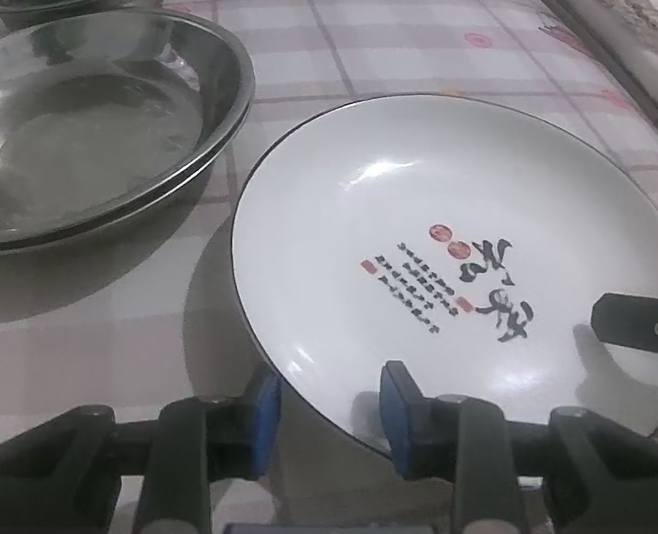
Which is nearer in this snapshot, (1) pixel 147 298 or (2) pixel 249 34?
(1) pixel 147 298

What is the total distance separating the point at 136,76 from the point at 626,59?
1.261 ft

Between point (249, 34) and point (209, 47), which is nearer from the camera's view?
point (209, 47)

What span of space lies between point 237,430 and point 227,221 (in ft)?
0.477

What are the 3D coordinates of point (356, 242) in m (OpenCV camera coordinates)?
(0.011, -0.009, 0.210)

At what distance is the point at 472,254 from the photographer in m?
0.213

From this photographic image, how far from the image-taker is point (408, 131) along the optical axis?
240 millimetres

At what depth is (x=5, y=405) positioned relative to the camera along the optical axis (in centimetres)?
17.0

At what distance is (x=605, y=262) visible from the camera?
208 mm

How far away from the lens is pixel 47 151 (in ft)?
0.837

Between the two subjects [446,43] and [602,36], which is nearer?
[446,43]

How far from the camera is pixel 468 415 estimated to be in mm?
98

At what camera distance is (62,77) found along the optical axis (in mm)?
285

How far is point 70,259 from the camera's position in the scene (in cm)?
21.5

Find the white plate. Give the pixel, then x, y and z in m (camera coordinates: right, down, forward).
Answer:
(466, 254), at (0.054, -0.005, 0.212)

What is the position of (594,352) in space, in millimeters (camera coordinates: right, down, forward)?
(99, 33, 187)

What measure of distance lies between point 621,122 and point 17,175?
366mm

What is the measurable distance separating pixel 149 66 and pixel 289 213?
0.154 m
